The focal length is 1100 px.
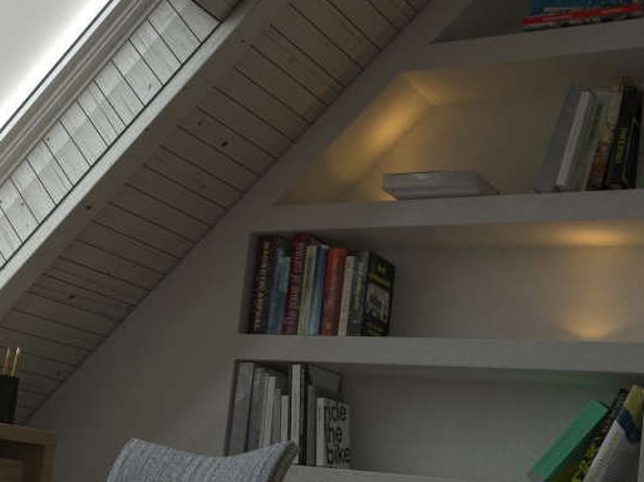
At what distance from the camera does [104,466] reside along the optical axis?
2.91m

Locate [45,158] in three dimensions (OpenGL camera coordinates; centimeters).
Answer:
(-64, 18, -261)

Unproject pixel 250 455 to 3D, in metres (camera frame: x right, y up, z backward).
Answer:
(-0.11, -0.32, -1.64)

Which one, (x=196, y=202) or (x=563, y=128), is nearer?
(x=563, y=128)

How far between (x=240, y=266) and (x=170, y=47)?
0.61 metres

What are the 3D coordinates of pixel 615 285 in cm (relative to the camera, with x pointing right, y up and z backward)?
(68, -10, -259)

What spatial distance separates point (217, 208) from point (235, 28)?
1.95ft

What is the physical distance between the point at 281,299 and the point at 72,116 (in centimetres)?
67

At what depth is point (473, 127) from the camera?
2881mm

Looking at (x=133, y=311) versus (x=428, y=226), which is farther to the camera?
(x=133, y=311)

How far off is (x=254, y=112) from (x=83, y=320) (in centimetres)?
72

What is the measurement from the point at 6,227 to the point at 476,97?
3.93 feet

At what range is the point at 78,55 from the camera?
257 centimetres

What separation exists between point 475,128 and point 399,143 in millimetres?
208

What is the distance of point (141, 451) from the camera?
6.21 feet

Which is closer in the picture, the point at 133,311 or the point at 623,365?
the point at 623,365

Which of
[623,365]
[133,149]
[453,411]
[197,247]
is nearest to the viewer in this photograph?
[623,365]

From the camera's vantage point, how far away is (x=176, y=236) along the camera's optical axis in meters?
2.88

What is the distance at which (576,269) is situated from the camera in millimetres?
2644

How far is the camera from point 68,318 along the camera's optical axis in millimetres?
2866

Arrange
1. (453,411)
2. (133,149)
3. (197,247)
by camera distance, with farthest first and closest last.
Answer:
1. (197,247)
2. (453,411)
3. (133,149)

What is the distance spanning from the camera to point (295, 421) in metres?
2.68

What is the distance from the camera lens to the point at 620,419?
2.32 meters
